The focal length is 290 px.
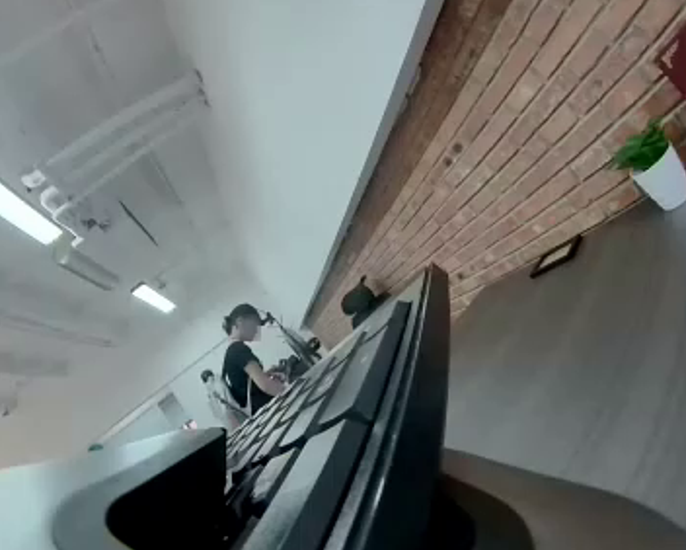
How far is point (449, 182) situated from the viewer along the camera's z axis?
53.7 centimetres

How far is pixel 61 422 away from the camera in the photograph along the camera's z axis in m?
2.044

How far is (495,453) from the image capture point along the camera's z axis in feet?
0.875

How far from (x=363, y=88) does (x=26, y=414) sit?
402.1 centimetres

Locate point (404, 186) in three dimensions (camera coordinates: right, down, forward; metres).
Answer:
(0.124, -0.176, 0.585)

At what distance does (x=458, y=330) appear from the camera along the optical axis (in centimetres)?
46.8

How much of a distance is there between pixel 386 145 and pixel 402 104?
0.284ft

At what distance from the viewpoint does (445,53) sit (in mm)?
431

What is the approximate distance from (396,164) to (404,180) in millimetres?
34

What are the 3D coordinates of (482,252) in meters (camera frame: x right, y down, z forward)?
(0.276, -0.046, 0.574)

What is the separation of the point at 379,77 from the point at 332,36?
12.5 centimetres

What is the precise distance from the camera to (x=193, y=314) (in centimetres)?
329.5

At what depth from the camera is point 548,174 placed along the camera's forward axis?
0.414 meters

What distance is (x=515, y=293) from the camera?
0.419 metres

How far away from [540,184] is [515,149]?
70 mm

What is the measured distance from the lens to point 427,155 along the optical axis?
525 millimetres

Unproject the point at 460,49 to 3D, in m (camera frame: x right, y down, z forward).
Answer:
(0.203, -0.366, 0.419)
